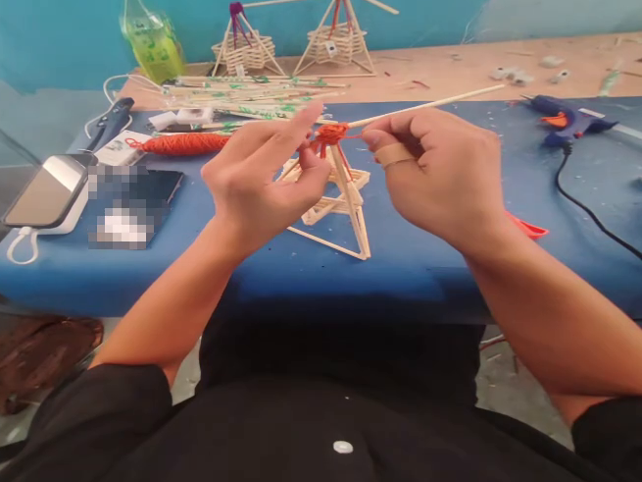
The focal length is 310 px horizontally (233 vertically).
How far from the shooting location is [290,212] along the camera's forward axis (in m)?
0.237

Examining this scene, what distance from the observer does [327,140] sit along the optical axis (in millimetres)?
240

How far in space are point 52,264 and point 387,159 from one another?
1.372 feet

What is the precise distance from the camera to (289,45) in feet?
2.000

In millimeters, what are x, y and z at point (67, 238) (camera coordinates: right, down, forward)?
(-341, -1, 374)

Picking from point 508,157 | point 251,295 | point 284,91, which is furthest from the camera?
point 284,91

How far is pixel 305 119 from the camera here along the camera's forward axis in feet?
0.677

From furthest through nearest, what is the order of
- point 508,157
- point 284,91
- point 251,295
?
point 284,91, point 508,157, point 251,295

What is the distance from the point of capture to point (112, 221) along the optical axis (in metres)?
0.387

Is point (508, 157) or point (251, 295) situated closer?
point (251, 295)

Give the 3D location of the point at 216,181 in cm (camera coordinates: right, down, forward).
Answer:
(-7.1, -5.3, 20.1)

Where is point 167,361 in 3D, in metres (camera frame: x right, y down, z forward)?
(-0.156, 0.161, 0.318)

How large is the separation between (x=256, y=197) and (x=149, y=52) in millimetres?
539

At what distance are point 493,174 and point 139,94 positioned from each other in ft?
2.056

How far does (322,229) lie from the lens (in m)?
0.379

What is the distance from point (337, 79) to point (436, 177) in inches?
18.59

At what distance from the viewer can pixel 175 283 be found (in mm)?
279

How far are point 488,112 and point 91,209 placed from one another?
612 mm

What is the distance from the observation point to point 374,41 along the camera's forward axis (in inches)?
23.96

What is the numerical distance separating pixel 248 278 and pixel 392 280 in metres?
0.156

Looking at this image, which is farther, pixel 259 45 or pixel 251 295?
pixel 259 45

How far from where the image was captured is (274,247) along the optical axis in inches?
14.06
